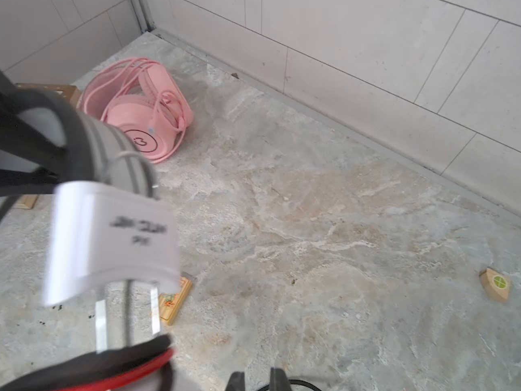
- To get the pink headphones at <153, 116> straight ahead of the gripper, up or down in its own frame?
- up
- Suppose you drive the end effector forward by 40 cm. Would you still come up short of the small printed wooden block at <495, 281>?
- no
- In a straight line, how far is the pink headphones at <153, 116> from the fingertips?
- about 39.9 cm
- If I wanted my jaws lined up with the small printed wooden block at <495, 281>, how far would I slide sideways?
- right 32.2 cm
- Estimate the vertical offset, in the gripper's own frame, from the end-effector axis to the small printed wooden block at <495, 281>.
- down 13.2 cm
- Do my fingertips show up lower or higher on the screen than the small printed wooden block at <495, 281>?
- lower
